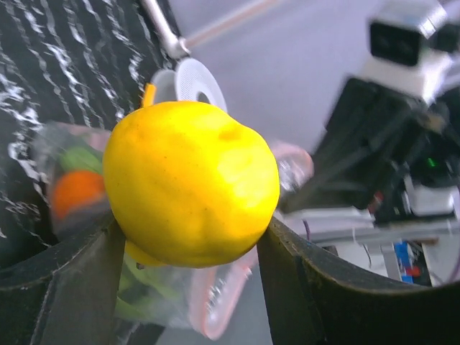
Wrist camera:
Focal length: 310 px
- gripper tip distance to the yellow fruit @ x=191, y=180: 1.9 in
